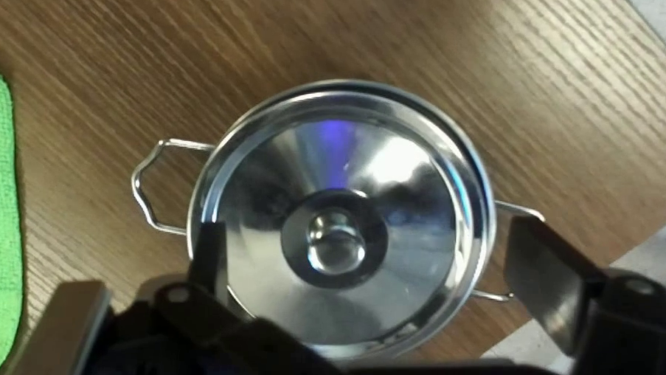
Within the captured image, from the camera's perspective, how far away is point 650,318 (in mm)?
117

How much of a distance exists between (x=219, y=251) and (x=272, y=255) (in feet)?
0.175

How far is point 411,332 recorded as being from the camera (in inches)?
7.49

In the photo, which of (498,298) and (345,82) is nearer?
(345,82)

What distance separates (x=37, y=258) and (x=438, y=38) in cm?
18.2

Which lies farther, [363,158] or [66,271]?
[66,271]

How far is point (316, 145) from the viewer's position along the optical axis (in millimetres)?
177

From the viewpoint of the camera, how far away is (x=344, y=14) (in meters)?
0.186

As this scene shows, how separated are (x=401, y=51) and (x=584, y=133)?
0.071 m

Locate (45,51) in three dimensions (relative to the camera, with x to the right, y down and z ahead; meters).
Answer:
(-0.106, -0.050, 0.190)

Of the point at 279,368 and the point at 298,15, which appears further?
the point at 298,15

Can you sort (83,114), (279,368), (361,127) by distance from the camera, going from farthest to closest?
(83,114)
(361,127)
(279,368)

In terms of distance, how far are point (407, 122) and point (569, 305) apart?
69 millimetres

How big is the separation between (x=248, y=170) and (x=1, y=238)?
0.383 feet

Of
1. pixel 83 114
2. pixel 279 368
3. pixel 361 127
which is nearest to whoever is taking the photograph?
pixel 279 368

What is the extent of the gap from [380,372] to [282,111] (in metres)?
0.099

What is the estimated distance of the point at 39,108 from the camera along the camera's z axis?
19.7 centimetres

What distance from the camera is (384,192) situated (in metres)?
0.180

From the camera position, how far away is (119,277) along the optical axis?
221mm

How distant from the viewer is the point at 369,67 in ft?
0.630

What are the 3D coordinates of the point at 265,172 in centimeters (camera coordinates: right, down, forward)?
(-2.3, -0.5, 18.1)

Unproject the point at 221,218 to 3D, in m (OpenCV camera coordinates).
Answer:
(-0.039, 0.011, 0.185)

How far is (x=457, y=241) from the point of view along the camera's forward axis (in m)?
0.183
